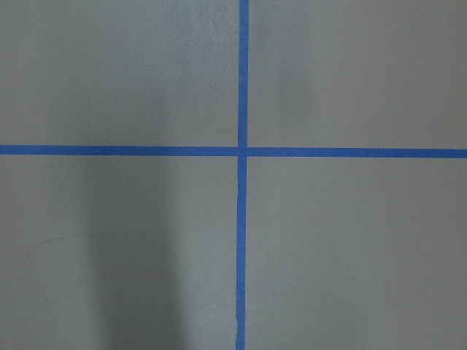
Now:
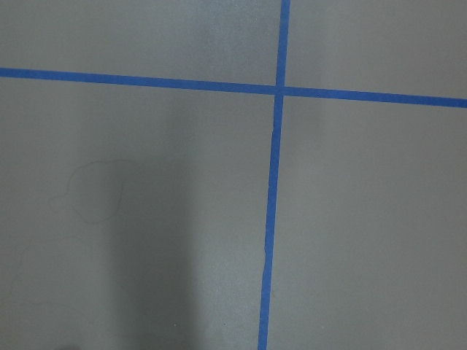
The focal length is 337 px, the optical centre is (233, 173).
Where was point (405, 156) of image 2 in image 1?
[375, 211]
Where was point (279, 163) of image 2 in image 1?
[246, 227]
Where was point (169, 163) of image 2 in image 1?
[132, 234]
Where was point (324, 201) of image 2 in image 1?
[295, 263]
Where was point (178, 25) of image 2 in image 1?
[133, 90]
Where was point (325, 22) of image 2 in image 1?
[286, 79]
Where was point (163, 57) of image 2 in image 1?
[119, 124]
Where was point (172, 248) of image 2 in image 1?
[140, 321]
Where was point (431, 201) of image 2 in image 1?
[403, 255]
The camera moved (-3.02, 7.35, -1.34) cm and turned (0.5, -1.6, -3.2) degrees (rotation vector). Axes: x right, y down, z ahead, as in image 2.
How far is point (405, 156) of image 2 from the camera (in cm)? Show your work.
Match in image 1: (375, 211)
Lens distortion: small
Without the rotation = (375, 211) rotated by (-0.5, 1.6, 3.2) degrees = (384, 223)
Disparity in y = 223 − 156 = 67 px
Pixels from centre = 223 − 173 = 50 px
Depth = (focal length × move down − pixels from centre × move ahead) ÷ disparity = (337 × 7.35 − 50 × (-1.34)) ÷ 67 = (2476.95 − (-67)) ÷ 67 = 2543.95 ÷ 67 = 38.0 cm
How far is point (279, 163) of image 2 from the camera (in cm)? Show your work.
Match in image 1: (246, 227)
Lens distortion: small
Without the rotation = (246, 227) rotated by (-0.5, 1.6, 3.2) degrees = (252, 231)
Disparity in y = 231 − 163 = 68 px
Pixels from centre = 231 − 173 = 58 px
Depth = (focal length × move down − pixels from centre × move ahead) ÷ disparity = (337 × 7.35 − 58 × (-1.34)) ÷ 68 = (2476.95 − (-77.72)) ÷ 68 = 2554.67 ÷ 68 = 37.6 cm
